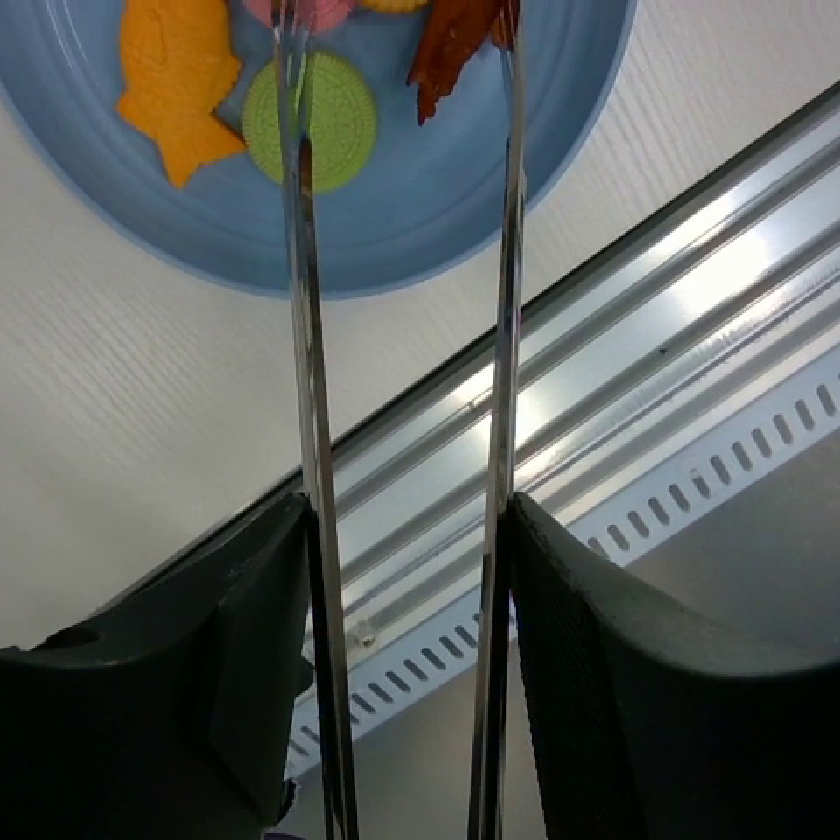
<question>How distant is the green round from the gripper fingertips, in centimetres? Format: JSON</question>
<answer>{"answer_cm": 14.4}</answer>
<question>What side-to-side motion aligns the claw with the orange fish located at column 179, row 62, in centimetres? Format: JSON Use signs: + is left.</question>
<answer>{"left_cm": 7.0}</answer>
<question>If the jaws kept going straight ahead, would they pass within 3 centimetres of the blue plate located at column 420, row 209? Format: JSON</question>
<answer>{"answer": true}</answer>
